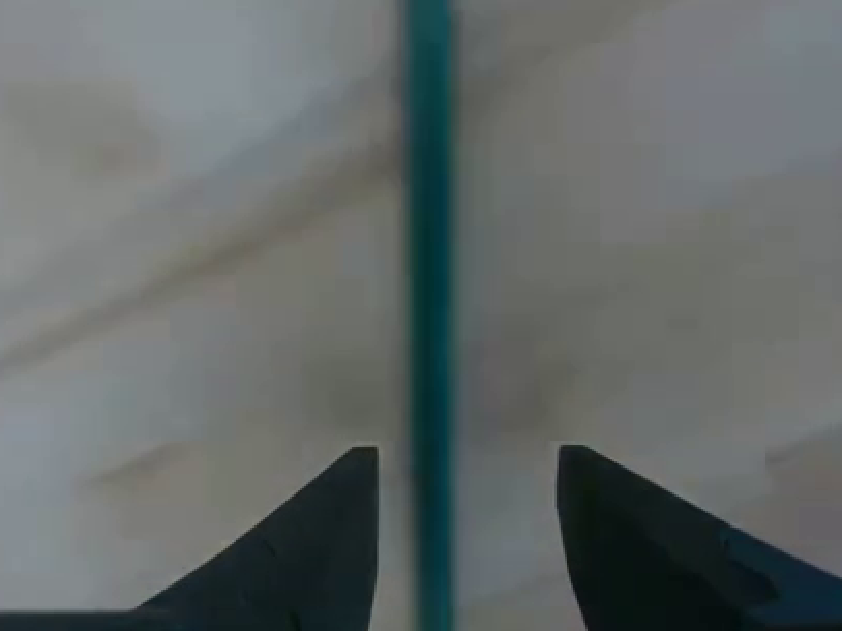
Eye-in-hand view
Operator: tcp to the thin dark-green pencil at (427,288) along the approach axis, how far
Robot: About 1.3 cm.
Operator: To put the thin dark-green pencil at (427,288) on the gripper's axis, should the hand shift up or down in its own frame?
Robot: Up.
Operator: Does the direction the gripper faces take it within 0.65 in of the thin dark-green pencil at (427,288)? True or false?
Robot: False.
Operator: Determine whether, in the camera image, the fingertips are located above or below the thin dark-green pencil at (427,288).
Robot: Below.
